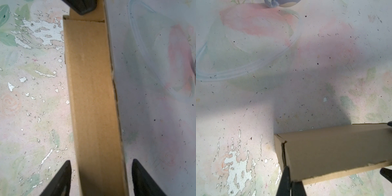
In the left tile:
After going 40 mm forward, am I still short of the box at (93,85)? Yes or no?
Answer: No.
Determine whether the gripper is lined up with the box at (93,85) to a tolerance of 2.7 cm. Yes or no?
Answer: No.
